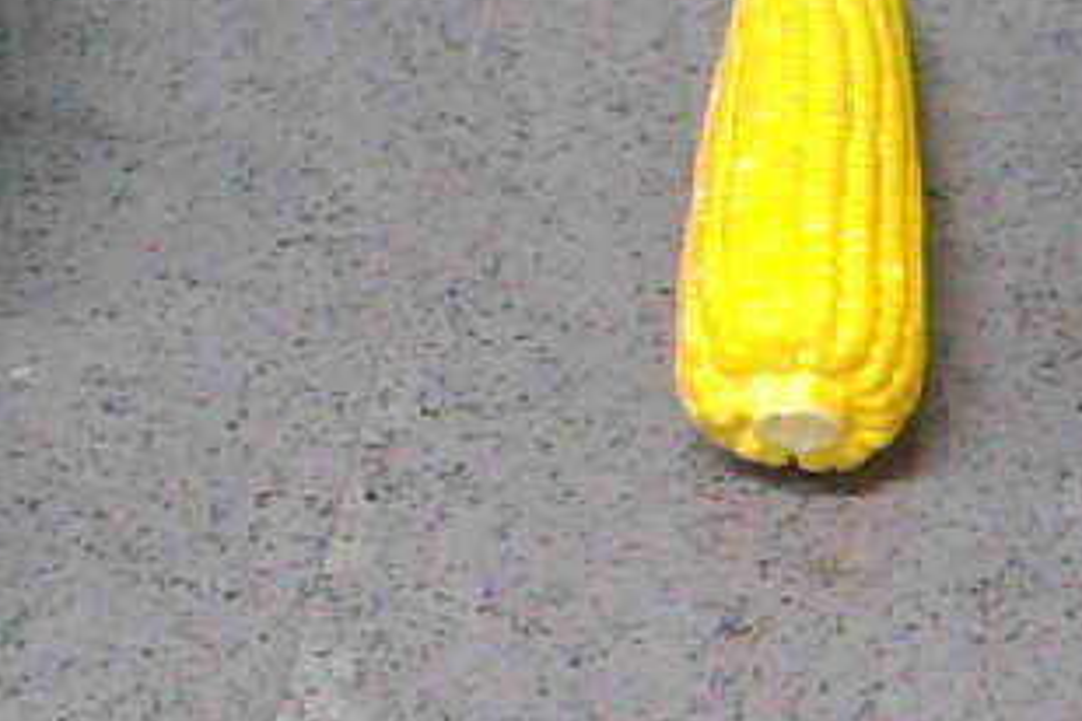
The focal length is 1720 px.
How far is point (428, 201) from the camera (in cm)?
42.2
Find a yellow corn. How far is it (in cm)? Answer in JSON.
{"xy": [800, 358], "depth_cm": 33.3}
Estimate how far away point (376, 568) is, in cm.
34.7
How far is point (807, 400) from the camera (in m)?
0.332
